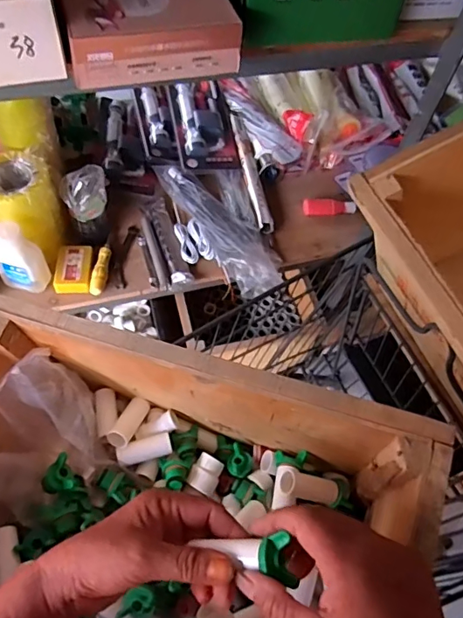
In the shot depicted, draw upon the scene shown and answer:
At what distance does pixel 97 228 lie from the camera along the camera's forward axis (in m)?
0.999

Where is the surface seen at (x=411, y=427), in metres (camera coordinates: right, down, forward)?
(0.132, 0.086, 0.361)

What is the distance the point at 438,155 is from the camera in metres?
0.503

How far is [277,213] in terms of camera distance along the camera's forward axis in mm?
1136

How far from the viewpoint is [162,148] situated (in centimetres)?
115.4

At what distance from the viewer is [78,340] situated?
1.369 feet

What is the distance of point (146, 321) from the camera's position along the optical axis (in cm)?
128.8

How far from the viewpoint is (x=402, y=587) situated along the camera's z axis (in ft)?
0.890

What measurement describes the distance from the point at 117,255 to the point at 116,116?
412 millimetres

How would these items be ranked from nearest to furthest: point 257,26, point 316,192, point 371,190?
1. point 371,190
2. point 257,26
3. point 316,192

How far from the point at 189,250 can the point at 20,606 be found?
784 millimetres

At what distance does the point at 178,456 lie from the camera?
0.524m

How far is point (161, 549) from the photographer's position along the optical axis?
0.311 m

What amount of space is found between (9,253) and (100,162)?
345mm

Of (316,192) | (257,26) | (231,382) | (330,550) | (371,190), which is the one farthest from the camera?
(316,192)

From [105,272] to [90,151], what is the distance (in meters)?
0.324

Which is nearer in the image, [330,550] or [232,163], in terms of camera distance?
[330,550]

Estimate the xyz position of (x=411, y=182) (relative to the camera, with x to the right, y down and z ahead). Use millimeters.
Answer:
(188, -133, 517)

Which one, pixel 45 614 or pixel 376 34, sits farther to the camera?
pixel 376 34

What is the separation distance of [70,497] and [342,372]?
0.621 metres

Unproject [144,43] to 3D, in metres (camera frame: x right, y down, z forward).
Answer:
(-0.092, -0.281, 0.521)

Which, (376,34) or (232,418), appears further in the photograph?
(376,34)

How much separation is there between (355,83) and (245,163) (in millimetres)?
485
